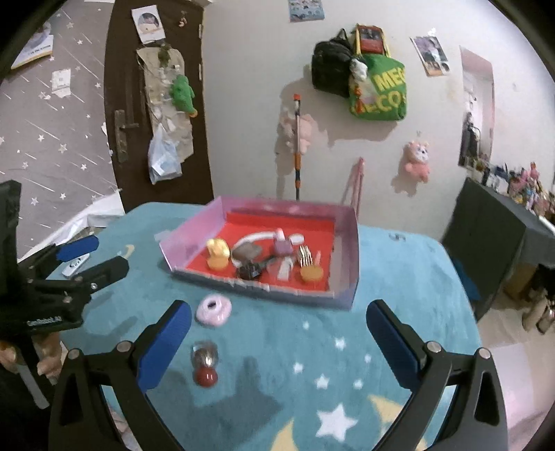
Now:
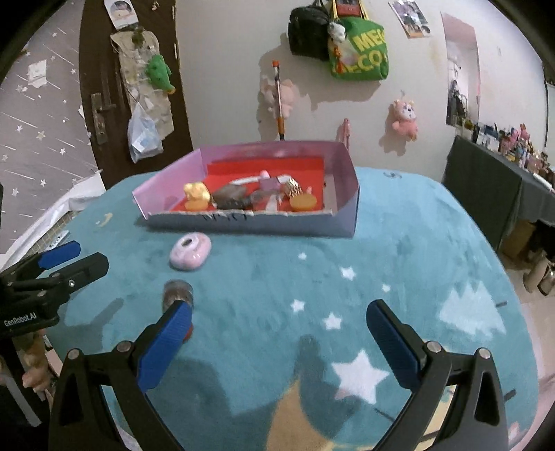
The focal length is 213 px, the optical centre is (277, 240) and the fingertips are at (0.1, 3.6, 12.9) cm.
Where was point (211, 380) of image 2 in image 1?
[229, 415]
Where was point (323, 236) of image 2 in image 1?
[325, 307]
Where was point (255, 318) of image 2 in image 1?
[265, 373]
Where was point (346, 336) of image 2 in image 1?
[329, 394]
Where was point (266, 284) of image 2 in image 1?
[275, 347]
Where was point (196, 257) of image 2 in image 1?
[220, 319]
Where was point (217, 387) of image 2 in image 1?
[233, 421]
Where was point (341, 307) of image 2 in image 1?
[330, 371]
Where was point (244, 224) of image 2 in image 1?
[259, 292]
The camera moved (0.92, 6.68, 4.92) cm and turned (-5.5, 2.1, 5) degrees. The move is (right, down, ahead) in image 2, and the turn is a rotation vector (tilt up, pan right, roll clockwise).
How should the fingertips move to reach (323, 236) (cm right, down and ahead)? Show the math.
In image 1: (325, 307)
Lens distortion: too large to triangulate
Estimated depth ≈ 25.0 cm
Right of the camera = (x - centre x) · depth / focal length = (323 - 277) · 25.0 / 213 = 5.4 cm
Down from the camera = (y - centre y) · depth / focal length = (236 - 240) · 25.0 / 213 = -0.5 cm
Offset = (right, down, depth) - fingertips = (5.4, -0.5, 25.0) - (0.1, 3.6, 12.9) = (5.3, -4.1, 12.1) cm
Between the fingers? no
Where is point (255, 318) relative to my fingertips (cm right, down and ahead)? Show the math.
In image 1: (265, 373)
Lens distortion: too large to triangulate
Estimated depth ≈ 17.4 cm
Right of the camera ≈ -1.9 cm
Down from the camera ≈ 6.7 cm
Offset = (right, down, depth) - fingertips = (-1.9, 6.7, 17.4) - (0.1, 3.6, 12.9) = (-2.0, 3.1, 4.5) cm
Between the fingers? no
